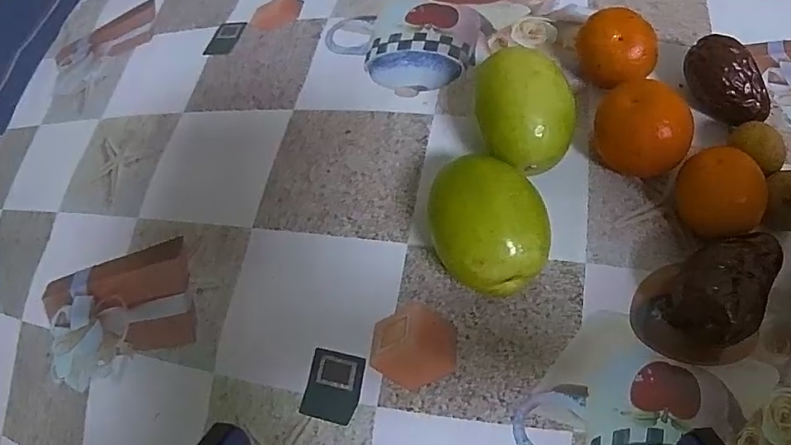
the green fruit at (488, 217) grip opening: 37mm
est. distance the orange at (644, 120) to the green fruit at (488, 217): 71mm
